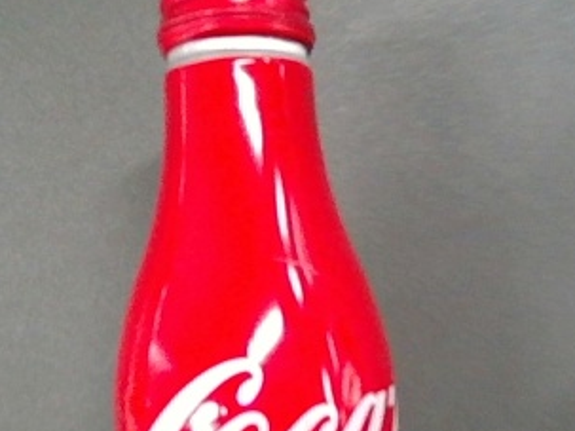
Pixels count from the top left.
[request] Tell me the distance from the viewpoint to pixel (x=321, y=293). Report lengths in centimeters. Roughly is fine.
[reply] Approx. 11 centimeters.
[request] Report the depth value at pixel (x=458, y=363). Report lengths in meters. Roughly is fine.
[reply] Approx. 0.20 meters.
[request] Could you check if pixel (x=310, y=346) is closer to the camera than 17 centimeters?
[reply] Yes.
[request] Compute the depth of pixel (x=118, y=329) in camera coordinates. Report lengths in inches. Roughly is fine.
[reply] Approx. 8 inches.
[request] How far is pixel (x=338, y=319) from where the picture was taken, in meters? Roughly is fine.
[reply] Approx. 0.11 meters.
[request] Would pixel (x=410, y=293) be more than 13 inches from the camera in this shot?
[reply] No.
